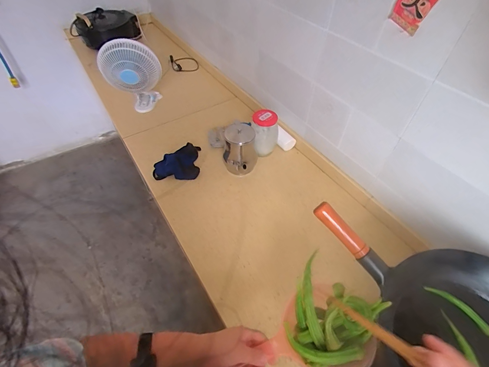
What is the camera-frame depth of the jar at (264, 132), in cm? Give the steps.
Edge pixels: (264, 109), (265, 156)
Real span across the line of sight ≈ 17.2 cm
Span in pixels = sqrt((265 - 264)^2 + (156 - 109)^2) = 47 px
Focal length ≈ 270 px
Distance from the camera = focal length * real span / span in pixels = 270 * 17.2 / 47 = 98.8 cm
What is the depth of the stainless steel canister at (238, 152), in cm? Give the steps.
Edge pixels: (240, 122), (240, 175)
Real span across the line of sight ≈ 18.3 cm
Span in pixels = 175 - 122 = 53 px
Distance from the camera = focal length * real span / span in pixels = 270 * 18.3 / 53 = 93.2 cm
